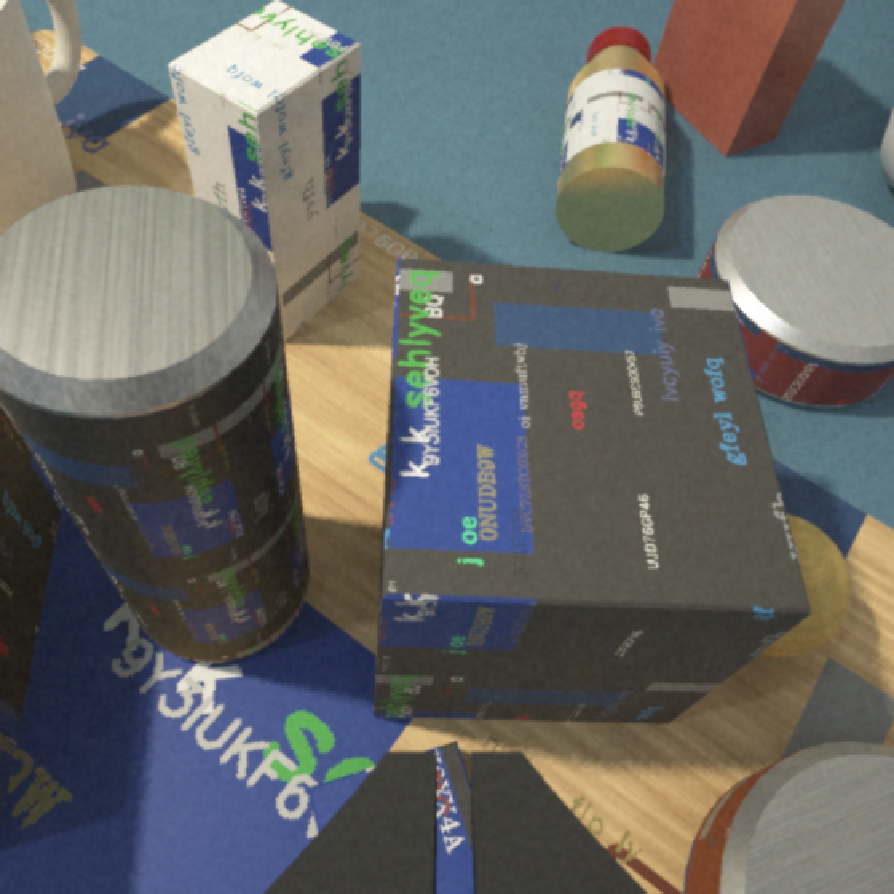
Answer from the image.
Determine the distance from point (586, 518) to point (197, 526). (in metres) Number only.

0.08

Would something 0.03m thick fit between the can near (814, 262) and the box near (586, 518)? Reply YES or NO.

YES

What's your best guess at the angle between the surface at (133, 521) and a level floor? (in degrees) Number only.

90

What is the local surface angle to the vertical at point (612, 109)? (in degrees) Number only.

75

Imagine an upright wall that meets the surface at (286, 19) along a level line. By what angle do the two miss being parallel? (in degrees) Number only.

90

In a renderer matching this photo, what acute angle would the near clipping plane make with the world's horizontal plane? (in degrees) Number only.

33

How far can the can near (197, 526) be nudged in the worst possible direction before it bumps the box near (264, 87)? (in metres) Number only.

0.07

